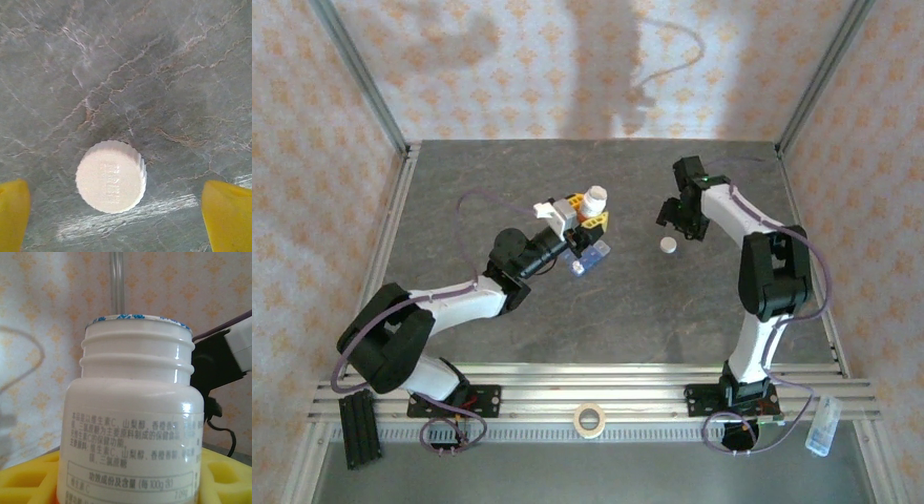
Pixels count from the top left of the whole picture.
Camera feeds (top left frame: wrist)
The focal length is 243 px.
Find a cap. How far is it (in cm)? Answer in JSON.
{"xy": [111, 175], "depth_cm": 13.8}
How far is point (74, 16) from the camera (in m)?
0.140
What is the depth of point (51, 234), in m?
0.172
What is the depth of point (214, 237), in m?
0.084
